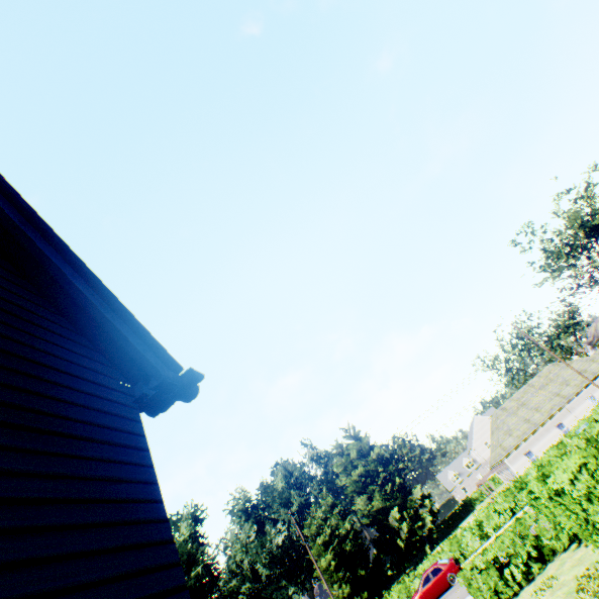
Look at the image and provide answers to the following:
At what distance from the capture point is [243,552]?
59.3 m

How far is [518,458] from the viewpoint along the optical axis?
3723 cm

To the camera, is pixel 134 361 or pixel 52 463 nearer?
pixel 52 463

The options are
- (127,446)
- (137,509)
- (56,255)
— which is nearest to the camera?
(137,509)

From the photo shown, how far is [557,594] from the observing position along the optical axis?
469 inches

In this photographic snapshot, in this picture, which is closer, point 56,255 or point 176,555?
point 176,555

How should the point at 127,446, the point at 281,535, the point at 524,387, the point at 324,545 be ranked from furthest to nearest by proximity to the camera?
the point at 281,535
the point at 524,387
the point at 324,545
the point at 127,446

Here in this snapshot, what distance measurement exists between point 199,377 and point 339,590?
47897 mm

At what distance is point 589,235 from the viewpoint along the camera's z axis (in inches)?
1703

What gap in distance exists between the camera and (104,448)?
2.74 m

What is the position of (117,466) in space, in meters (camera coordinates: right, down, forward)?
(-1.50, 1.38, 2.74)

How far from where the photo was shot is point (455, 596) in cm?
2158

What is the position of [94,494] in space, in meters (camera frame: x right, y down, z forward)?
(-1.47, 1.40, 2.38)

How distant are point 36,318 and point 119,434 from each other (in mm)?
1347

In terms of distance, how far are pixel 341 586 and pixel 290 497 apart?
978 inches

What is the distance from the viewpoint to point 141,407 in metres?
3.62

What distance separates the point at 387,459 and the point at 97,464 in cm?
7113

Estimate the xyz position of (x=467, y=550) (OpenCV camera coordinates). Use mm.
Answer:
(14669, 21838, 28144)

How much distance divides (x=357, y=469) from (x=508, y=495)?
3970 centimetres

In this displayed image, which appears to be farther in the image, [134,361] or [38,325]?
[134,361]

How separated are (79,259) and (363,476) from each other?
6906cm

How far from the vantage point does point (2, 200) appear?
3147 millimetres

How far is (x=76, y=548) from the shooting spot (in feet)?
6.64
